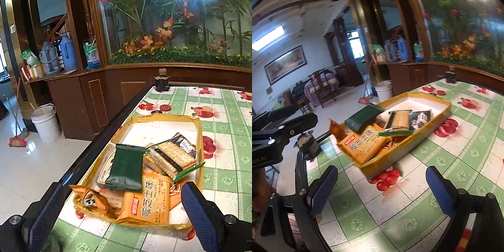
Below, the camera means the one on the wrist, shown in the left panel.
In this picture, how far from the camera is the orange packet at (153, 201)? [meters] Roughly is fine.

I'd say 0.23 m.

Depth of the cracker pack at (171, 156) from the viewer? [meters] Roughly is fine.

About 0.27 m.

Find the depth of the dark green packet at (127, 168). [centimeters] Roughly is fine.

25 cm or so.

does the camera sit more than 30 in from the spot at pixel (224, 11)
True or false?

true

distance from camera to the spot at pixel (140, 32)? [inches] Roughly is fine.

51 in, roughly.

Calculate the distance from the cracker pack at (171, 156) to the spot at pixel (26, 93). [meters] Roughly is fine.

Estimated: 2.15 m.

